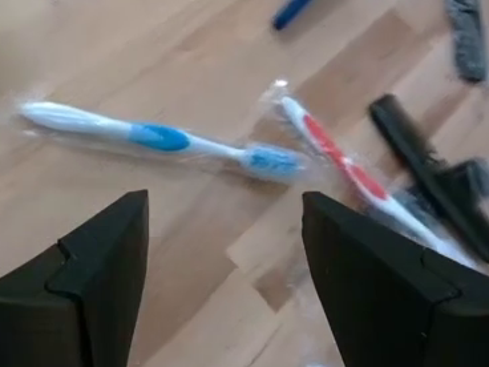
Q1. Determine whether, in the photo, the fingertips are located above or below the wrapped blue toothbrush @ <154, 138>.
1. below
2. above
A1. 1

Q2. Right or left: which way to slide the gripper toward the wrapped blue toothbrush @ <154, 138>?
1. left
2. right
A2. 1

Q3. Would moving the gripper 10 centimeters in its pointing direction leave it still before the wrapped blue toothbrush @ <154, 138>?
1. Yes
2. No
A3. 1

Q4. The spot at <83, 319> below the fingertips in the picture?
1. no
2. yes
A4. 2

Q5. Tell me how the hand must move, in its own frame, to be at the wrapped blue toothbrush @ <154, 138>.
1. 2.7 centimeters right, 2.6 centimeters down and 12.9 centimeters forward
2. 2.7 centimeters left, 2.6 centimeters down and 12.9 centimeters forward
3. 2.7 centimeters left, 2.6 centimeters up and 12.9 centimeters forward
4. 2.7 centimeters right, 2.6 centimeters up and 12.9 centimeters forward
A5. 2

